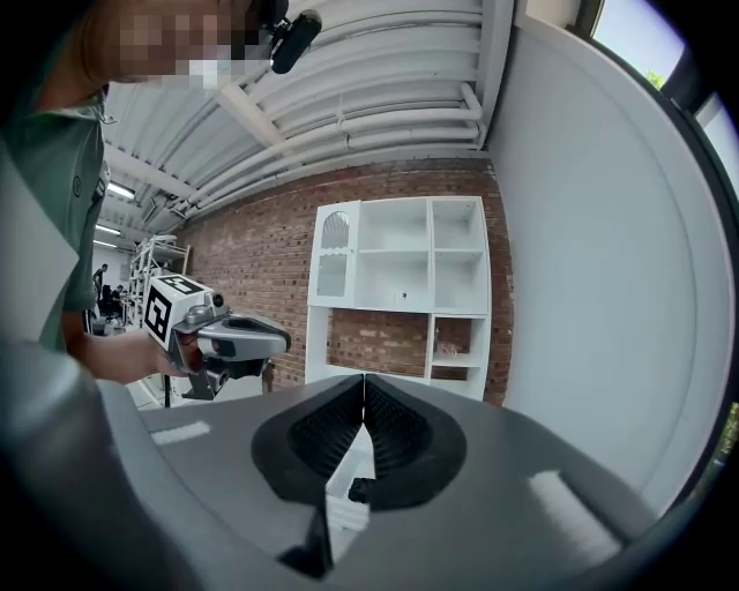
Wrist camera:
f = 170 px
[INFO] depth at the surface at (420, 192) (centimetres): 120.0
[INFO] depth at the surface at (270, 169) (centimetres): 131.9
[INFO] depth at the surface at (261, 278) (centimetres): 152.1
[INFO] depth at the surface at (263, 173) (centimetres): 136.0
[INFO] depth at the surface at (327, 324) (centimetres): 120.6
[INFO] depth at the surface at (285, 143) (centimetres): 106.8
